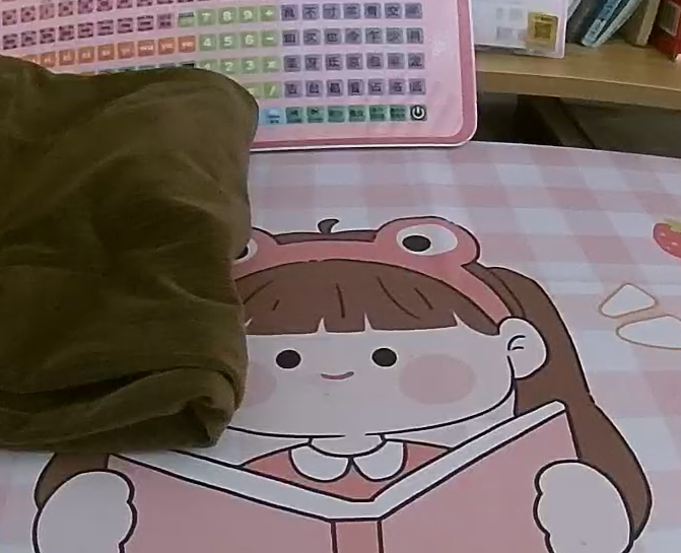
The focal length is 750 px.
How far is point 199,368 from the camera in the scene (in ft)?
0.775

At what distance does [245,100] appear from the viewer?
1.325ft

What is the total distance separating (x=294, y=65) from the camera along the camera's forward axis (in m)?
0.438

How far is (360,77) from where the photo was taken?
17.40 inches

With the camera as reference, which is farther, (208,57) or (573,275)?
(208,57)

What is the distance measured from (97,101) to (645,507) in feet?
1.040

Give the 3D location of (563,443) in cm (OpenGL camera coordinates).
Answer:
(7.9, -5.7, -25.5)

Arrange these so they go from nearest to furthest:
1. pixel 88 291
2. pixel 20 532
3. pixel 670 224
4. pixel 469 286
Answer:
pixel 20 532 → pixel 88 291 → pixel 469 286 → pixel 670 224

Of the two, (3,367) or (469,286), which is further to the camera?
(469,286)

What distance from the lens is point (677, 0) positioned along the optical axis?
19.60 inches

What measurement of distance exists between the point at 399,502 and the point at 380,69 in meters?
0.285

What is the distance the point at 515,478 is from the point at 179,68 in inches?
11.23

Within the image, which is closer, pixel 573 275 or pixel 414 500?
pixel 414 500

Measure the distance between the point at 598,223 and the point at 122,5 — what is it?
0.979 ft

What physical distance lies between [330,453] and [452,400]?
0.052m

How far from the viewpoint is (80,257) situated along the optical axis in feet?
0.929

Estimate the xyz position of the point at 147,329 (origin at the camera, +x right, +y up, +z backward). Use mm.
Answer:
(-63, -17, -245)

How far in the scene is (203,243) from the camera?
27.3 cm

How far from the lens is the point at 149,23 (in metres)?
0.428

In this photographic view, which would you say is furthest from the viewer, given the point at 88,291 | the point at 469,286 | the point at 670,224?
the point at 670,224

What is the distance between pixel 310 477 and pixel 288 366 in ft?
0.184

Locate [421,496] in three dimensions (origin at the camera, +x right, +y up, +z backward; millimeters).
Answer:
(27, -70, -236)

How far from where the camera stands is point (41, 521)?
0.223 metres
